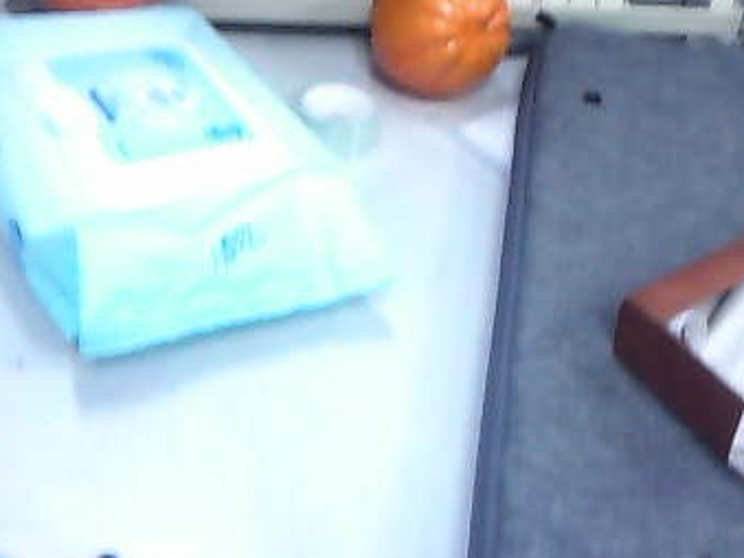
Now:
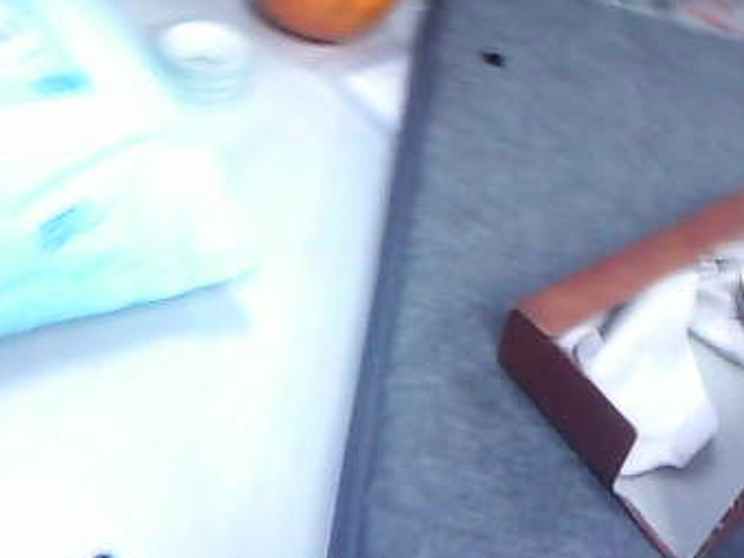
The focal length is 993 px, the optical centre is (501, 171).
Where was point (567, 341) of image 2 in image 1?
[675, 324]
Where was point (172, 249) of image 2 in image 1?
[322, 264]
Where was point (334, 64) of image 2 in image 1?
[449, 116]
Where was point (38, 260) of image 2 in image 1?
[214, 274]
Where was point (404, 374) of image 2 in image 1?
[530, 363]
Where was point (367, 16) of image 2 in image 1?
[475, 71]
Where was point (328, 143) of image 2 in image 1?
[448, 181]
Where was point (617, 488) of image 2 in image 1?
[732, 460]
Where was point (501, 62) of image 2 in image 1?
[600, 101]
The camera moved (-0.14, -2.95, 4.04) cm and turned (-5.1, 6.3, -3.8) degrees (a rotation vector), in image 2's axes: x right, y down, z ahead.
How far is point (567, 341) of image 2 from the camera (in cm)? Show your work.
Same point in image 1: (675, 324)
Lens distortion: small
Without the rotation = (675, 324) rotated by (5.1, -6.3, 3.8) degrees = (556, 240)
Disparity in y = 240 - 341 = -101 px
Pixels from centre = 240 - 171 = 69 px
Depth = (focal length × move down - pixels from centre × move ahead) / disparity = (993 × (-2.95) - 69 × 4.04) / (-101) = (-2929.35 - 278.76) / (-101) = -3208.11 / (-101) = 31.8 cm
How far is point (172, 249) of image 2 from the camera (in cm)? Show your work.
Same point in image 1: (322, 264)
Lens distortion: small
Without the rotation = (322, 264) rotated by (5.1, -6.3, 3.8) degrees = (204, 161)
Disparity in y = 161 - 249 = -88 px
Pixels from centre = 161 - 171 = -10 px
Depth = (focal length × move down - pixels from centre × move ahead) / disparity = (993 × (-2.95) - (-10) × 4.04) / (-88) = (-2929.35 - (-40.4)) / (-88) = -2888.95 / (-88) = 32.8 cm
